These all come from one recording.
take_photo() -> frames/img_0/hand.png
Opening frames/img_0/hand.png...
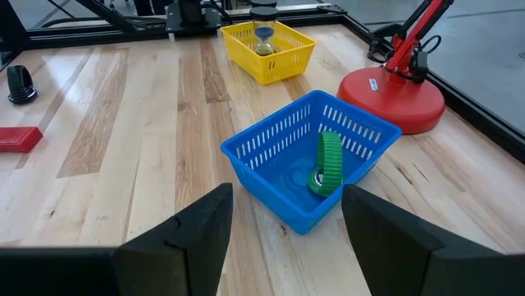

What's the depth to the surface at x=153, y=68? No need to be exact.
50 cm.

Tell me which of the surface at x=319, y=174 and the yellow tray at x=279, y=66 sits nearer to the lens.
The surface at x=319, y=174.

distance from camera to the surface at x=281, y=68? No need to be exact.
43 cm.

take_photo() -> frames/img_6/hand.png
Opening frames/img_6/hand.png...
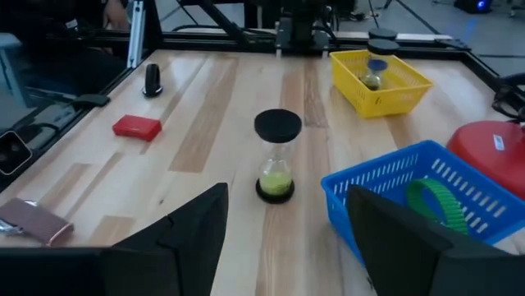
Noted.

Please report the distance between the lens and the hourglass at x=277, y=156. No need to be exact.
27 cm.

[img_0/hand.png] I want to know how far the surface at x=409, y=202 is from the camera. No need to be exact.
28 cm.

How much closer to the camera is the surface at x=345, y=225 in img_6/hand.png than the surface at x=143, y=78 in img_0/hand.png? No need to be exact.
23 cm.

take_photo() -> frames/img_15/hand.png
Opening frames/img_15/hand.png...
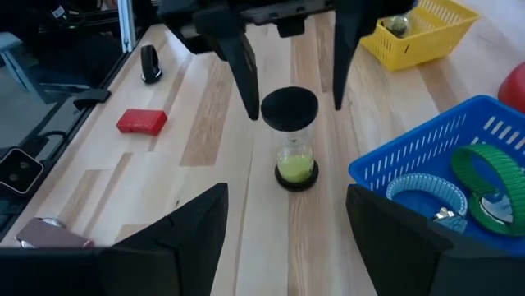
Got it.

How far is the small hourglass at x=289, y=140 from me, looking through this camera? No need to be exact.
23 cm.

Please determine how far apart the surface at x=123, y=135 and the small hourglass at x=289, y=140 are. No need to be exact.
26 cm.

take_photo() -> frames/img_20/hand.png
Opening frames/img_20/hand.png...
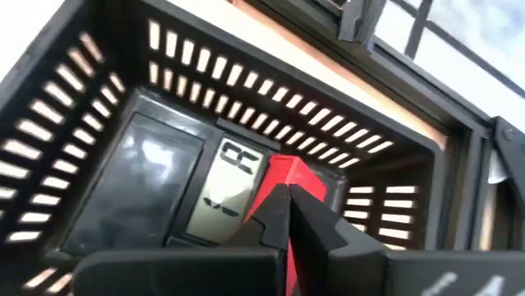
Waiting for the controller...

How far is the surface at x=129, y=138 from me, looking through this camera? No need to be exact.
13 cm.

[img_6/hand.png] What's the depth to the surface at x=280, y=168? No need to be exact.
29 cm.

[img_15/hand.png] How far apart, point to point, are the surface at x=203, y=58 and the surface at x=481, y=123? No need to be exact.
41 cm.

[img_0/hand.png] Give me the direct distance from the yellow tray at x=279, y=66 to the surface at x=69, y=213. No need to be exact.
34 cm.

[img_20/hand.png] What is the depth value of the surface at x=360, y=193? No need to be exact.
15 cm.

